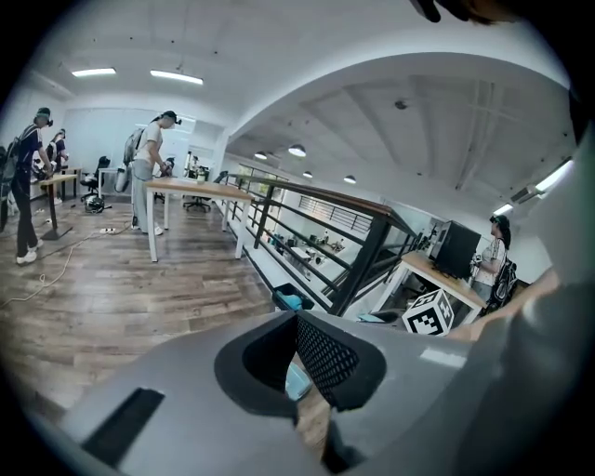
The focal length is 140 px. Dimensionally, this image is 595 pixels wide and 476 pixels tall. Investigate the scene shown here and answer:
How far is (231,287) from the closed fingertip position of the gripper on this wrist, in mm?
1274

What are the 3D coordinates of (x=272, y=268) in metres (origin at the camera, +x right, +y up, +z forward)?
(-0.265, -0.327, 1.570)

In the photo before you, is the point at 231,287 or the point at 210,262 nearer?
the point at 231,287

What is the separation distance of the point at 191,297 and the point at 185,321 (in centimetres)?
23.1

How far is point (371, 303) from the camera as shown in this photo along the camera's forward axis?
137.1cm

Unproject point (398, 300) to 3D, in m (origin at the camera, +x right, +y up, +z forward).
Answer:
(1.592, -0.958, 1.817)

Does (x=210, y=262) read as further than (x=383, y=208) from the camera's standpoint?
Yes

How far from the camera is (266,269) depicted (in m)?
1.515

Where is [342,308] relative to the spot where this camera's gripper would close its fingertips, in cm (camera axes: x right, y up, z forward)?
(32.2, -43.7, 81.0)

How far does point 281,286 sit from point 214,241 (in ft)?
4.586

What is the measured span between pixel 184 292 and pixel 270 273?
0.820 metres

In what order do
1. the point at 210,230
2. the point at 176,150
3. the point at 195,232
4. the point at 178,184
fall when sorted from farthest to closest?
the point at 176,150
the point at 210,230
the point at 195,232
the point at 178,184

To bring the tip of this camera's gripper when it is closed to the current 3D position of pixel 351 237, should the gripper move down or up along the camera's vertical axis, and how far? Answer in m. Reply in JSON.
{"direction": "up", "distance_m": 0.066}

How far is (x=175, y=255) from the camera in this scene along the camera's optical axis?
1260 millimetres

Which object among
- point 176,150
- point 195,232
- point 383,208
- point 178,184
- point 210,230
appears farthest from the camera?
point 176,150

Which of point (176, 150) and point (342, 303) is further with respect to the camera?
point (176, 150)

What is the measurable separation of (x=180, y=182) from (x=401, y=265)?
2174mm

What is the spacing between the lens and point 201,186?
3.932 ft

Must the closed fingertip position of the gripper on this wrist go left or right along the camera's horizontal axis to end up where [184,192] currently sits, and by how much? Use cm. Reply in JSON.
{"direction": "left", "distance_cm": 98.0}

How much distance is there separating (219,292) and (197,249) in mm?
780

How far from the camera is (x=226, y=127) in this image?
10.733 ft

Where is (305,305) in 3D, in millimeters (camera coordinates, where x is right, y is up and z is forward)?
(64, -462, 931)

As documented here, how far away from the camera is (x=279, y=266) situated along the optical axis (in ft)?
5.377

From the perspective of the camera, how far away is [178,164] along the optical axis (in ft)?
9.790

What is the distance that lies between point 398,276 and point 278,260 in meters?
1.126

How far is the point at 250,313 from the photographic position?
0.988 meters

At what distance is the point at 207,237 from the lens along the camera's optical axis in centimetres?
188.0
